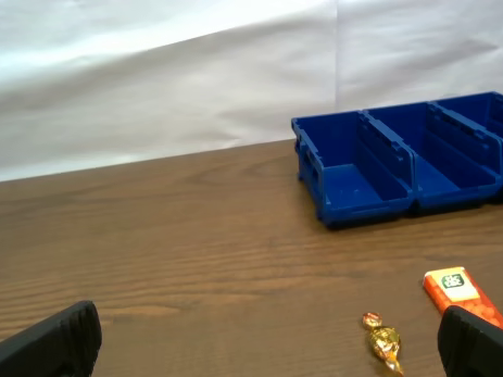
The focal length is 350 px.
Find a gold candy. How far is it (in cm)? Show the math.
Position in the image: (384, 337)
Opposite edges: (374, 353), (398, 339)
Size in the image = sqrt((398 - 374)^2 + (353 - 339)^2) = 28 px
Physical size ≈ 2.1 cm
Distance = focal length * physical size / size in the image = 350 * 2.1 / 28 = 26.2 cm
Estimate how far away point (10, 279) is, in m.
0.381
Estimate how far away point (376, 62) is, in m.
0.569
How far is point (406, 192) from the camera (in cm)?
37.2
